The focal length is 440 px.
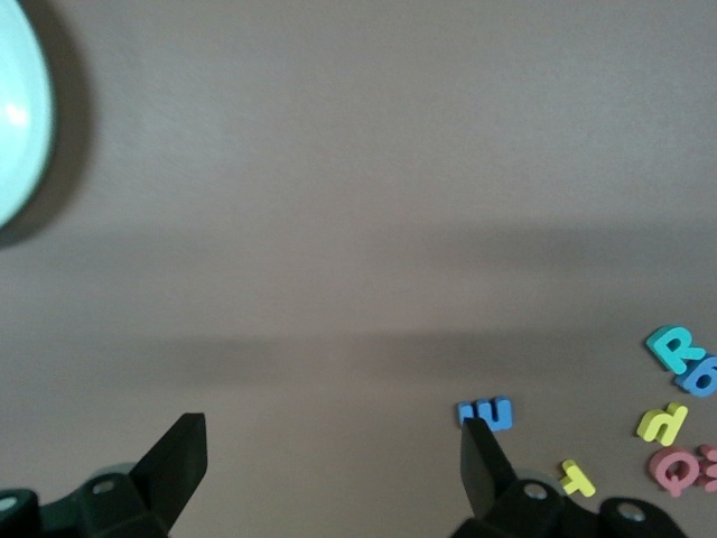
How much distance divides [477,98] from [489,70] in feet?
0.06

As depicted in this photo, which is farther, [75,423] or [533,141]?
[75,423]

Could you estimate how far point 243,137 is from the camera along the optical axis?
0.28m

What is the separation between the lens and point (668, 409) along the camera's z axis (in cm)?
32.4

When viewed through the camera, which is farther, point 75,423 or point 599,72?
point 75,423

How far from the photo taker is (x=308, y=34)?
26.9cm

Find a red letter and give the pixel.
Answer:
(710, 470)

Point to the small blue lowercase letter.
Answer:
[486, 415]

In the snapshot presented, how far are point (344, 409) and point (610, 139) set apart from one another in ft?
0.86

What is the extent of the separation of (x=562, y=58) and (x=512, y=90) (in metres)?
0.04

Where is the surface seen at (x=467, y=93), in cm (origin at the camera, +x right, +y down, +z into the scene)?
(6.8, -11.5, 27.7)

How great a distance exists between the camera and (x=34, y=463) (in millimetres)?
332

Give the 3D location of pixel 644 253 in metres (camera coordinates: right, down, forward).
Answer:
(0.197, -0.014, 0.300)

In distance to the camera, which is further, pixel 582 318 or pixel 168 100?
pixel 582 318

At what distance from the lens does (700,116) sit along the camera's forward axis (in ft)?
0.92

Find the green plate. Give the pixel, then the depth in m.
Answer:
(20, 122), 0.271 m

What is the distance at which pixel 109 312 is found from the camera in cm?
30.6

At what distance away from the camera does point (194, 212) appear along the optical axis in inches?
11.49

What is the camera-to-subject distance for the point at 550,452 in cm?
33.2

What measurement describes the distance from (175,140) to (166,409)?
0.20 meters
